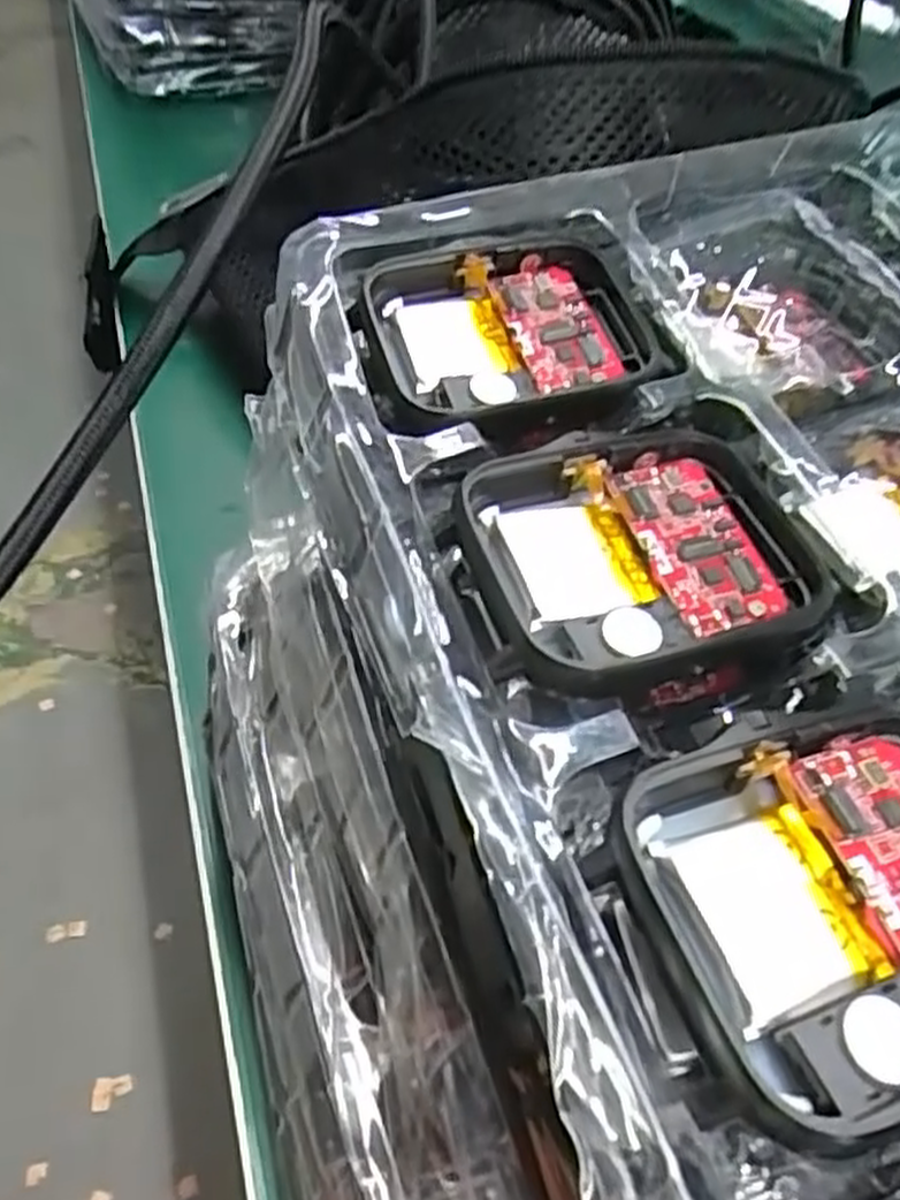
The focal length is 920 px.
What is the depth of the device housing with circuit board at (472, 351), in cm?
15.4
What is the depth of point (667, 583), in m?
0.117
